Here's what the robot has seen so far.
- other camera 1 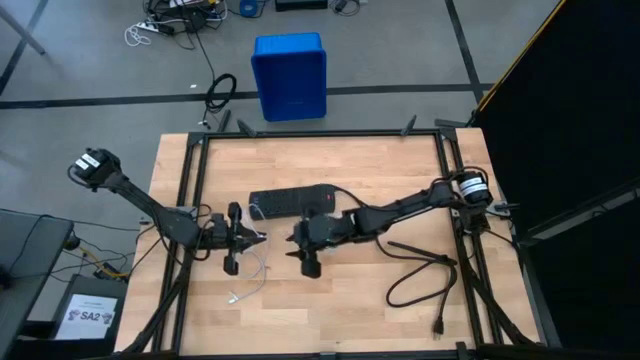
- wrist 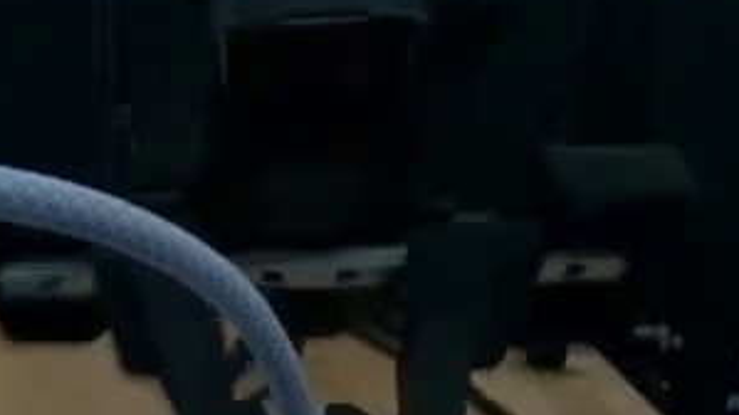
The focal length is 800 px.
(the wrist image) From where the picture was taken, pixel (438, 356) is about 7.3 inches away.
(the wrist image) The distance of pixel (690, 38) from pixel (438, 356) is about 26.0 inches.
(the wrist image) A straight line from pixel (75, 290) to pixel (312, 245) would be 2.6 inches long.
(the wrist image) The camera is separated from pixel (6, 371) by 20.4 inches.
